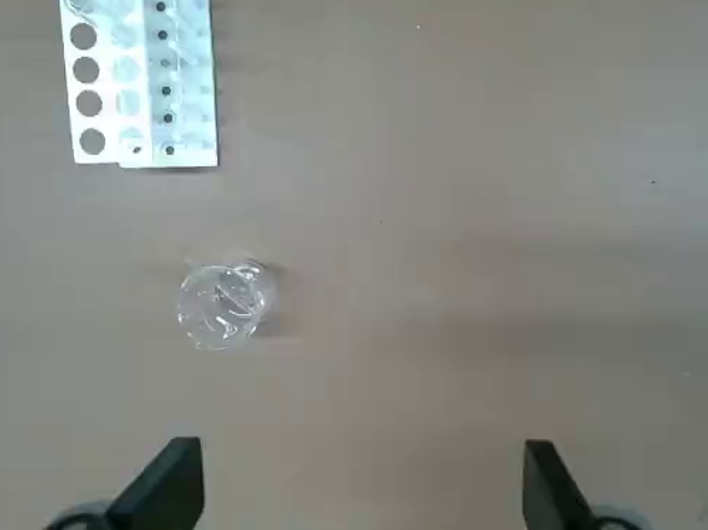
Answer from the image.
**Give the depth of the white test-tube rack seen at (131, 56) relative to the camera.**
about 19.4 in

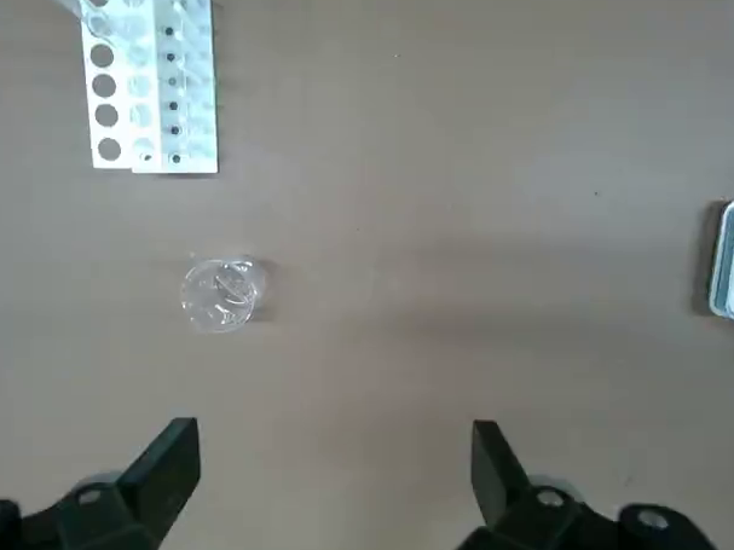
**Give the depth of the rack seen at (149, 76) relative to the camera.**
about 18.0 in

